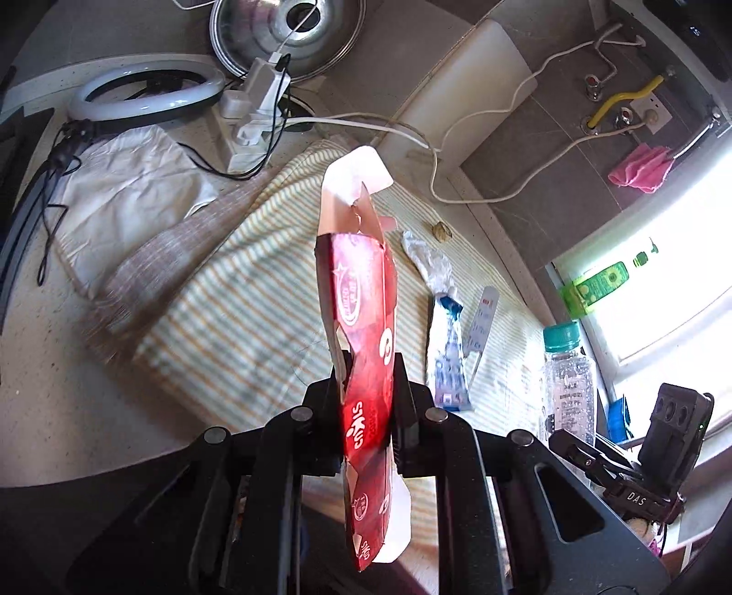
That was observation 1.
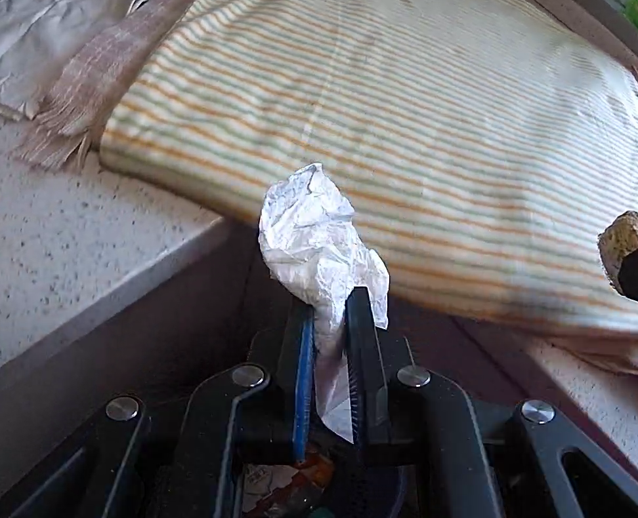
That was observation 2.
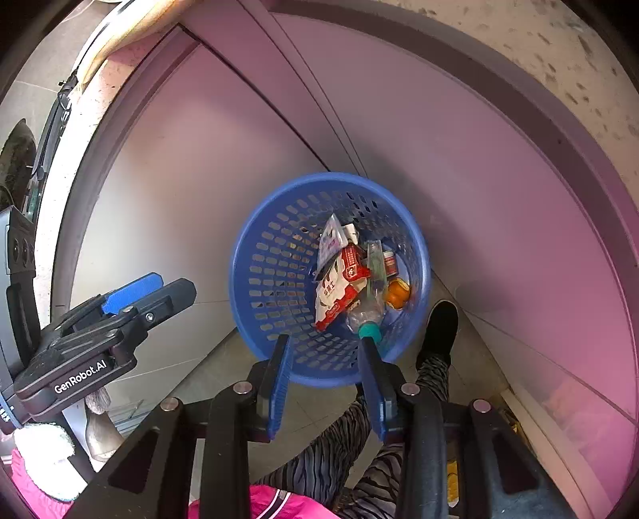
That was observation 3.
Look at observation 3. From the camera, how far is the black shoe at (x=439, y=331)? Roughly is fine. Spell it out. sixty-two centimetres
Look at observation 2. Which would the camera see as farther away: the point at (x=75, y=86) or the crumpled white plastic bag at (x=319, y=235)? the point at (x=75, y=86)
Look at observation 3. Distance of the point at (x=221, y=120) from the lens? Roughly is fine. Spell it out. twenty-two centimetres
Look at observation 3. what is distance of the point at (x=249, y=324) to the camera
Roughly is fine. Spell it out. thirty-one centimetres
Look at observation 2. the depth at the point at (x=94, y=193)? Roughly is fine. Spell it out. twenty centimetres
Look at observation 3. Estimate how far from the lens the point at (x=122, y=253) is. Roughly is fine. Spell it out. twenty-seven centimetres
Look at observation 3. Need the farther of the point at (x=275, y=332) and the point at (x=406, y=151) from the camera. the point at (x=275, y=332)
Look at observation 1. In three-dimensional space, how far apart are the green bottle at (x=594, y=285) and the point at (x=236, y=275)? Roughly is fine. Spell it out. sixty-seven centimetres
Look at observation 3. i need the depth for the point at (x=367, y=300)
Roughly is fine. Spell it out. thirty-nine centimetres
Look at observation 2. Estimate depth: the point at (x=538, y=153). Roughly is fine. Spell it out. twenty-seven centimetres
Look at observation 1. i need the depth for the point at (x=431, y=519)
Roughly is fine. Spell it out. twenty centimetres
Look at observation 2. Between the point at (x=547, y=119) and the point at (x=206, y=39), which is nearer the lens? the point at (x=206, y=39)
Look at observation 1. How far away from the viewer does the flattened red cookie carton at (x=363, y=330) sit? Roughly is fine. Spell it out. seven centimetres
